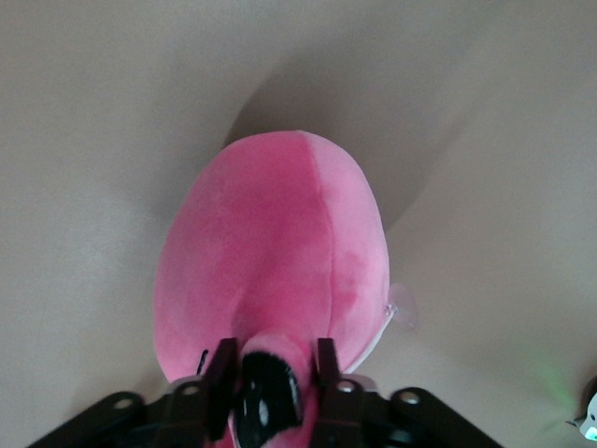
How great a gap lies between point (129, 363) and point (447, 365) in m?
0.347

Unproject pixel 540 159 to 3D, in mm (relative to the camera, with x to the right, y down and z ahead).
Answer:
(195, -52, 290)

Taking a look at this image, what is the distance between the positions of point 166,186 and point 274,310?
16.8cm

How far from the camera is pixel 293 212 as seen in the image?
6.47 inches

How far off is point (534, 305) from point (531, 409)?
19.7 cm

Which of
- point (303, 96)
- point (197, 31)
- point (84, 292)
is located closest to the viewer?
point (197, 31)

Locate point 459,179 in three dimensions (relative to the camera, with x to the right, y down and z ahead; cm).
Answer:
(13.1, -3.6, 29.3)

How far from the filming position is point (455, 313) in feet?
1.214

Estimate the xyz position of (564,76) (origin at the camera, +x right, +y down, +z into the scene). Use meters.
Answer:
(0.191, -0.106, 0.258)

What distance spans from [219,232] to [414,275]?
9.07 inches

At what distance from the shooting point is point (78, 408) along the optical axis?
1.307 ft

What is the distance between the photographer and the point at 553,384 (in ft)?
1.462

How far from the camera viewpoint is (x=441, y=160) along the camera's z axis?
283 mm

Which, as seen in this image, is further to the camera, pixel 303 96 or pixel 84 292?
pixel 84 292

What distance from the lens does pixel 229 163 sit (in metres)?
0.182

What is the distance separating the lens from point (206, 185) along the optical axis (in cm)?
18.3

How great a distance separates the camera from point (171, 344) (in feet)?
0.561

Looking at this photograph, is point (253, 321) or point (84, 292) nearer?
point (253, 321)

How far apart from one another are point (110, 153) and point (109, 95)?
4.1 cm

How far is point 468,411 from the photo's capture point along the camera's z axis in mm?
463

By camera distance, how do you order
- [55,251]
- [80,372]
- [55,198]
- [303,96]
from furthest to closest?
[80,372]
[55,251]
[55,198]
[303,96]

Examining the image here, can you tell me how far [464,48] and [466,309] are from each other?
0.248 m

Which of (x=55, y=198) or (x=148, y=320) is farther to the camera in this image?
(x=148, y=320)
